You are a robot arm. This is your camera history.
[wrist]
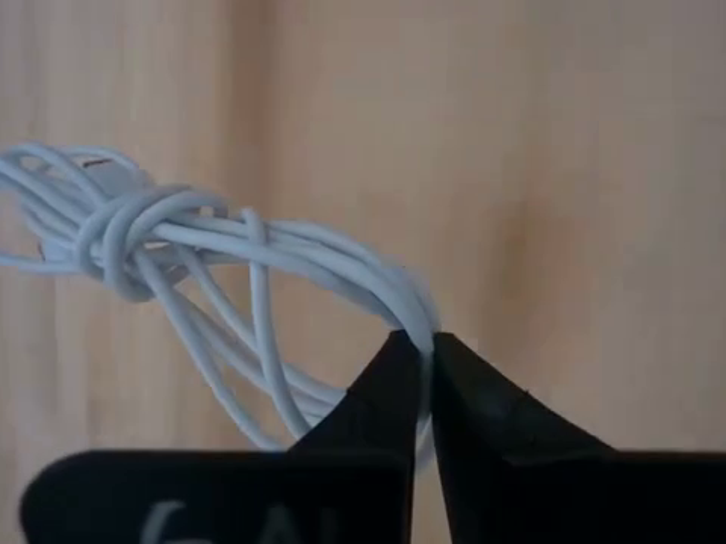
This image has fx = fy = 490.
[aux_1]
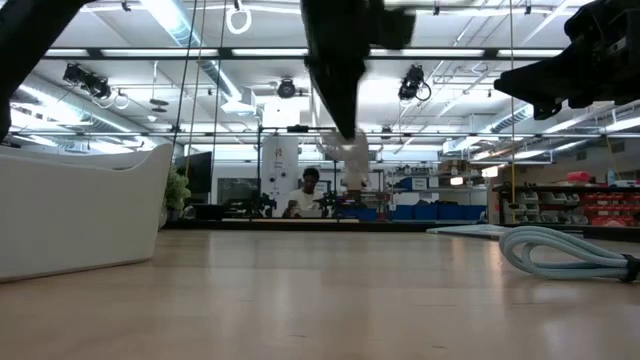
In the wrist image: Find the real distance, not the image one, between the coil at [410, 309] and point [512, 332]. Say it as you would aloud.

Thirteen centimetres

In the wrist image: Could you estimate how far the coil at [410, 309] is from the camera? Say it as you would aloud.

Ten centimetres

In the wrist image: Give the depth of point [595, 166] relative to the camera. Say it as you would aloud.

Nineteen centimetres

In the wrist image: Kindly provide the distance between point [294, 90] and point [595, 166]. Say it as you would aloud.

Fourteen centimetres

